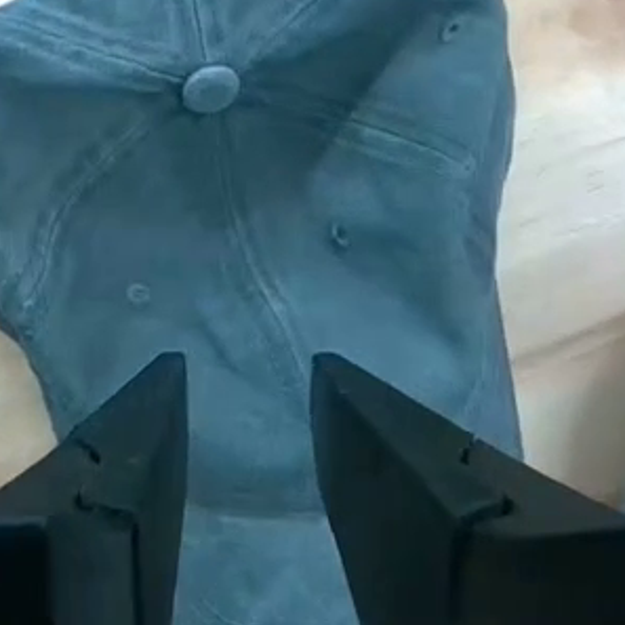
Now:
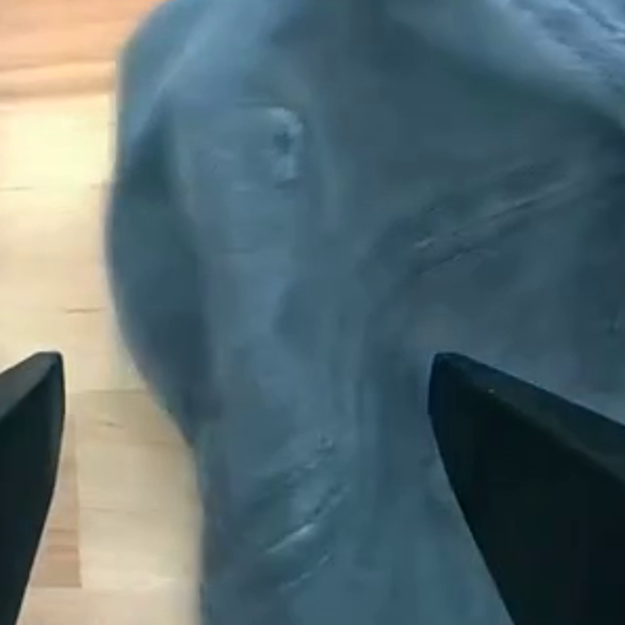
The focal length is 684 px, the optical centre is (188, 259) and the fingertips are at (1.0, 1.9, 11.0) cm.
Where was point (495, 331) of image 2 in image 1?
[144, 212]
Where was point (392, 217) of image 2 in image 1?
[58, 169]
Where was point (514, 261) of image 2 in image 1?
[136, 172]
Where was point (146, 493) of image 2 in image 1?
[6, 392]
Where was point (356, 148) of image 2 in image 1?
[22, 139]
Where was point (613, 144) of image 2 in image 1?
[143, 99]
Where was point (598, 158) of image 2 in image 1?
[143, 108]
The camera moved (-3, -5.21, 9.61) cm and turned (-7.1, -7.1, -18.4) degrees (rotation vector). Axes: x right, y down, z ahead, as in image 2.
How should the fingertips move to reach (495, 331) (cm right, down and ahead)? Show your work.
In image 1: (144, 212)
Lens distortion: small
Corrected for the turn = (144, 212) rotated by (7.1, 7.1, 18.4) degrees = (259, 129)
Shift in x = 259 − 495 = -236 px
Pixels from centre = 259 − 188 = 71 px
Depth = (focal length × move right − pixels from centre × move ahead) ÷ shift = (684 × (-3) − 71 × 9.61) ÷ (-236) = (-2052 − 682.31) ÷ (-236) = -2734.31 ÷ (-236) = 11.6 cm
Right of the camera = (x − centre x) × depth ÷ focal length = (495 − 188) × 11.6 ÷ 684 = 5.2 cm
Down from the camera = (y − centre y) × depth ÷ focal length = (331 − 259) × 11.6 ÷ 684 = 1.2 cm
Offset = (right, down, depth) − fingertips = (5.2, 1.2, 11.6) − (1.0, 1.9, 11.0) = (4.2, -0.7, 0.6) cm
Would closing now pinch that exact spot? maybe
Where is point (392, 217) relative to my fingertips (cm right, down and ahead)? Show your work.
In image 1: (58, 169)
Lens distortion: small
Corrected for the turn = (58, 169) rotated by (7.1, 7.1, 18.4) degrees = (190, 60)
Shift in x = 190 − 392 = -202 px
Pixels from centre = 190 − 188 = 2 px
Depth = (focal length × move right − pixels from centre × move ahead) ÷ shift = (684 × (-3) − 2 × 9.61) ÷ (-202) = (-2052 − 19.22) ÷ (-202) = -2071.22 ÷ (-202) = 10.3 cm
Right of the camera = (x − centre x) × depth ÷ focal length = (392 − 188) × 10.3 ÷ 684 = 3.1 cm
Down from the camera = (y − centre y) × depth ÷ focal length = (217 − 259) × 10.3 ÷ 684 = -0.6 cm
Offset = (right, down, depth) − fingertips = (3.1, -0.6, 10.3) − (1.0, 1.9, 11.0) = (2.1, -2.5, -0.7) cm
Would closing now pinch that exact spot? no
